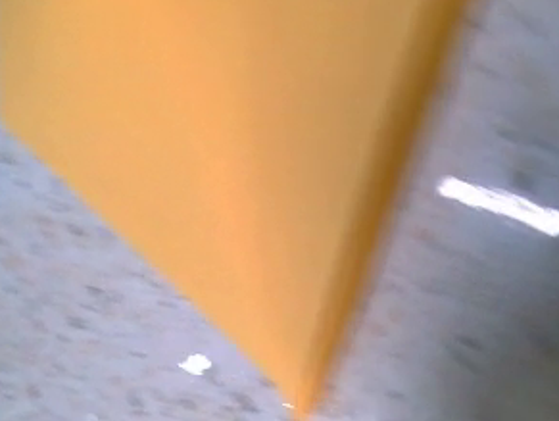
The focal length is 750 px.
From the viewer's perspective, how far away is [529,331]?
82mm

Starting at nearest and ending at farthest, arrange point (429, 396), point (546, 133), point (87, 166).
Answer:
point (546, 133) → point (429, 396) → point (87, 166)

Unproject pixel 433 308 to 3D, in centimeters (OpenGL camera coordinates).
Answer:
(1.9, -1.2, -9.1)

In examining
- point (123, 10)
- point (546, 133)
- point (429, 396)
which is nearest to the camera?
point (546, 133)

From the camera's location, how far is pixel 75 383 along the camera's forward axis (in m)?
0.182

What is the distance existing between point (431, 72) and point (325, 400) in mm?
55

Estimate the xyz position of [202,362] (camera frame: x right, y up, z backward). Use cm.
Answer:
(-1.4, -2.8, -13.5)

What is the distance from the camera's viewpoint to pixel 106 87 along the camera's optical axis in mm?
129

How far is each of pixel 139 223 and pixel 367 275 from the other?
5.3 cm

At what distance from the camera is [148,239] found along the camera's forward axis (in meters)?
0.135

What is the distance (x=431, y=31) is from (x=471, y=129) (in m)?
0.011

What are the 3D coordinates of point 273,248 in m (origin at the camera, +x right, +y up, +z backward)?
(-0.001, -0.006, -0.110)

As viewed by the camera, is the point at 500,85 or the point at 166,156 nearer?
the point at 500,85

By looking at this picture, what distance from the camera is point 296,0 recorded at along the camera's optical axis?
9.2 cm

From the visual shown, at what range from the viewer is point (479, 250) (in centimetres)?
8.4

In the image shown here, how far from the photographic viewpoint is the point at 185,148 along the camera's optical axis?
118 mm

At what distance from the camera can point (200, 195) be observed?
4.70 inches

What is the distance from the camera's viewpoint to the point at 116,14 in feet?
0.394

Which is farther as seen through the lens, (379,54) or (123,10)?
(123,10)

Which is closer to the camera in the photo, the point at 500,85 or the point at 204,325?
the point at 500,85

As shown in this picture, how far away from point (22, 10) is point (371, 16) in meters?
0.082

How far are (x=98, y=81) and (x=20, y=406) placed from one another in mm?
129
